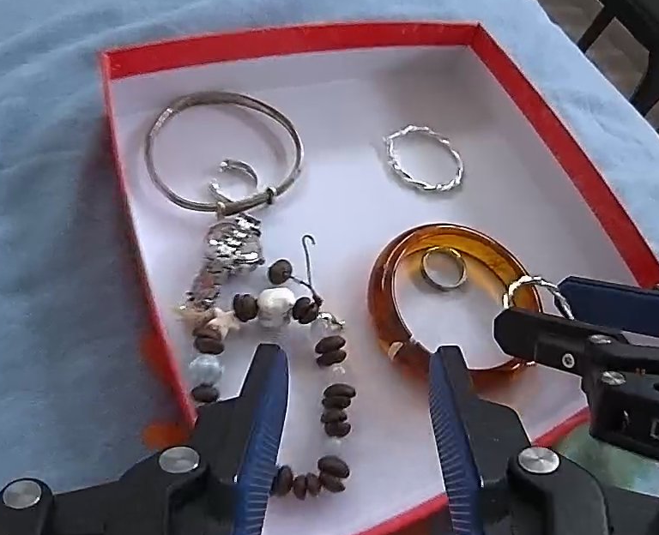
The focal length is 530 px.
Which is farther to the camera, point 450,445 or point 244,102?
point 244,102

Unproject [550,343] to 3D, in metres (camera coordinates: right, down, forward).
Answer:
(0.075, 0.027, 0.168)

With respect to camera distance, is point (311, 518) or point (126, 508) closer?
point (126, 508)

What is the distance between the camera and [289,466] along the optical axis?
0.167 metres

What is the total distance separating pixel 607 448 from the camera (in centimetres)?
19.5

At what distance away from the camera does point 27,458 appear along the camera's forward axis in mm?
140

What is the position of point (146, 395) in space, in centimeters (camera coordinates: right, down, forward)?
(-6.0, 4.3, 16.4)

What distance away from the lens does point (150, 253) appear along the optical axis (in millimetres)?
193

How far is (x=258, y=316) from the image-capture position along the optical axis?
190 millimetres

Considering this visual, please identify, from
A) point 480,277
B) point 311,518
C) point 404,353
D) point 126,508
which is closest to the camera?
point 126,508

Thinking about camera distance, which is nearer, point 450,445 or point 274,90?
point 450,445

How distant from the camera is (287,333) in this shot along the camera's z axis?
0.636 feet

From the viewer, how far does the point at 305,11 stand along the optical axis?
0.286 metres

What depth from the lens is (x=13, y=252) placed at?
0.172m

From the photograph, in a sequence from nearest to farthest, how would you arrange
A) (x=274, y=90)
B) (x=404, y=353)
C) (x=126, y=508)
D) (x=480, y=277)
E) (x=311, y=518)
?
(x=126, y=508) < (x=311, y=518) < (x=404, y=353) < (x=480, y=277) < (x=274, y=90)

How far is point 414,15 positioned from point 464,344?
0.726 feet

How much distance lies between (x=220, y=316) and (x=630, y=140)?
30.9 cm

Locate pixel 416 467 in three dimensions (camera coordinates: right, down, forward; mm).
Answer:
(31, 73, 180)

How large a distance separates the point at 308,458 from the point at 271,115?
0.505 feet

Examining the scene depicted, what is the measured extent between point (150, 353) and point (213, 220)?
0.063 metres

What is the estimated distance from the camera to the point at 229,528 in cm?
7.1

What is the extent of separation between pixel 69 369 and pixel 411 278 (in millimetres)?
137

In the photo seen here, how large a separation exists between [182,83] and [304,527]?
0.626 feet
